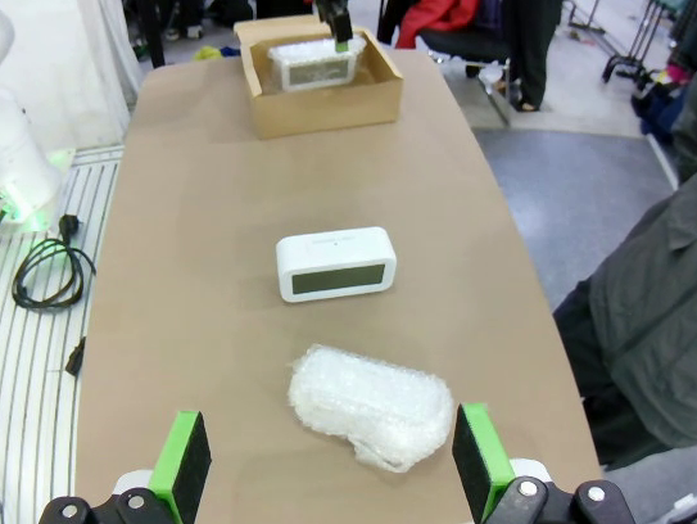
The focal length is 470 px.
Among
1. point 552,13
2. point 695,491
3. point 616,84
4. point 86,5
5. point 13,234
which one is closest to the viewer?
point 13,234

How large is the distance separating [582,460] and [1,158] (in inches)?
40.30

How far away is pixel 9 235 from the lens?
0.757 m

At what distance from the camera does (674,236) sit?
1.705 feet

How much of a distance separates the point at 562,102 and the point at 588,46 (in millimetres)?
1163

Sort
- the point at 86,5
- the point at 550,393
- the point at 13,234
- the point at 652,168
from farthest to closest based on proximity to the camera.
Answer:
the point at 652,168 → the point at 86,5 → the point at 13,234 → the point at 550,393

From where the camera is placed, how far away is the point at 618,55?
2.785 m

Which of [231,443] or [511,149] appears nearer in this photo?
[231,443]

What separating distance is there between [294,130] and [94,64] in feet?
4.614

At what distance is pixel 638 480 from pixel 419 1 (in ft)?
7.582

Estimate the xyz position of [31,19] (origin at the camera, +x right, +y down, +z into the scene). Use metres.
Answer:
(-1.188, -0.951, 1.323)

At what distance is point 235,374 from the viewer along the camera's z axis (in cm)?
50.6

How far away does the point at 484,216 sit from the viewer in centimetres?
67.0

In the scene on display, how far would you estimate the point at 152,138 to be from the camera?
2.412 feet

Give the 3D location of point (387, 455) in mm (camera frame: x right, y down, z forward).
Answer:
(37, 177, 405)

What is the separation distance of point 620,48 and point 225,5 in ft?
9.996

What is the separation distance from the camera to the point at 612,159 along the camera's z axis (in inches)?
89.08

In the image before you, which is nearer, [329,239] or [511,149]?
[329,239]

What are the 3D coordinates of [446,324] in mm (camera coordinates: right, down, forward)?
(119, 75, 561)

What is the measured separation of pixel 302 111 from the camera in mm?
712

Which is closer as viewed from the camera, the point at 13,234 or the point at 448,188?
the point at 448,188

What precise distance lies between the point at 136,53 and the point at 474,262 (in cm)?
264.7

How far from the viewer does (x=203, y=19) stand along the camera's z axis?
108.94 inches
